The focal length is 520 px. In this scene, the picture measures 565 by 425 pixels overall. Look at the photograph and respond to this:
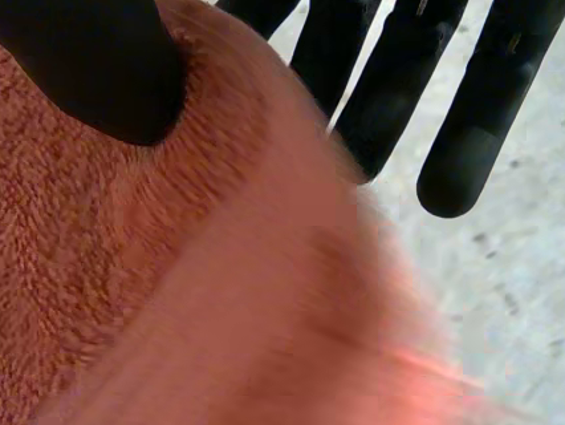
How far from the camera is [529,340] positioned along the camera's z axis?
0.51m

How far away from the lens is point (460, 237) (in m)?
0.52

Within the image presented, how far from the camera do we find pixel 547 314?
0.52 metres

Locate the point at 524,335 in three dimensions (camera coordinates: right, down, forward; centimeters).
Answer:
(23.6, 12.0, 50.7)

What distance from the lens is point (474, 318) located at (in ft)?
1.64

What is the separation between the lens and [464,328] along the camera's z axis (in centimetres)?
49.6

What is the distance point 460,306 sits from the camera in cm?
50.0

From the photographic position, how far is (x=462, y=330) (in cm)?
49.5

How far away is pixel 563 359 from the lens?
510 mm
